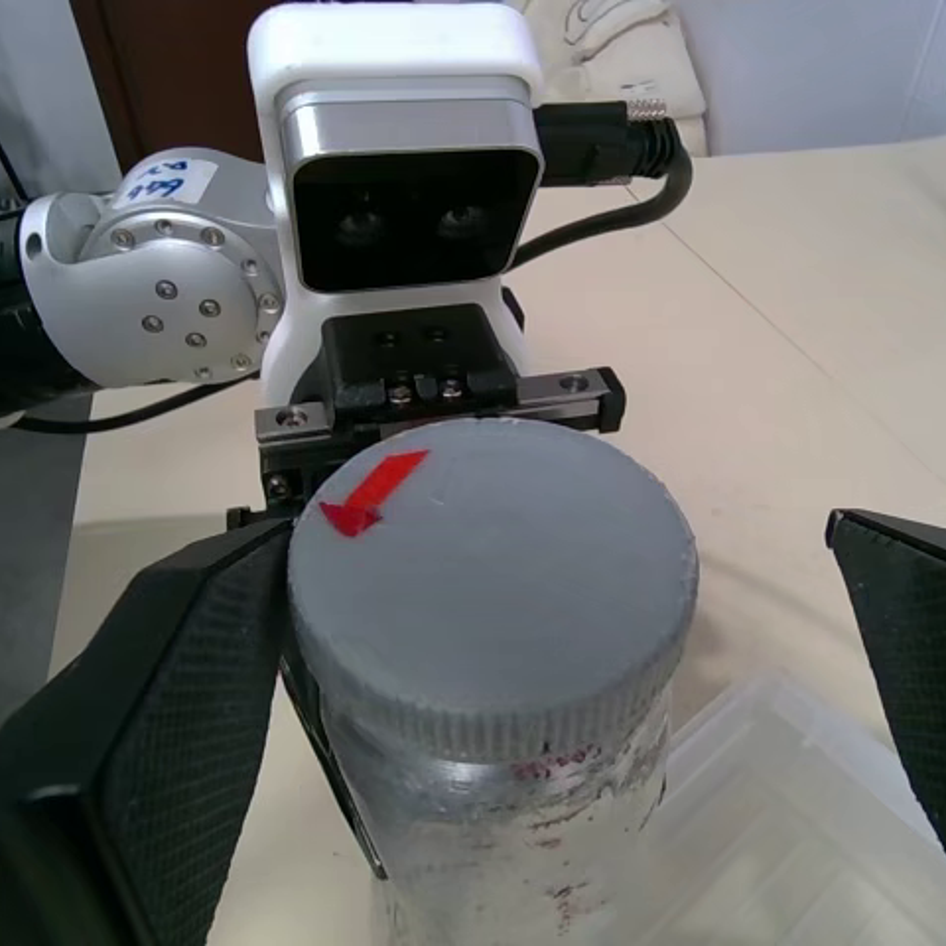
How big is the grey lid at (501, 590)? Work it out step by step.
Physical size: about 4.2 cm
Opposite edges: (292, 590), (696, 590)
Apparent size = 696 - 292 = 404 px
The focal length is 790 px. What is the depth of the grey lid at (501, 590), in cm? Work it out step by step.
Depth = focal length * physical size / apparent size = 790 * 4.2 / 404 = 8.2 cm
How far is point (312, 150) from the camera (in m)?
0.111
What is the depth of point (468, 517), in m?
0.087
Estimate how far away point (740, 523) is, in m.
0.354
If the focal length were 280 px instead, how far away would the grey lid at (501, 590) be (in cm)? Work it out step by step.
Depth = focal length * physical size / apparent size = 280 * 4.2 / 404 = 2.9 cm
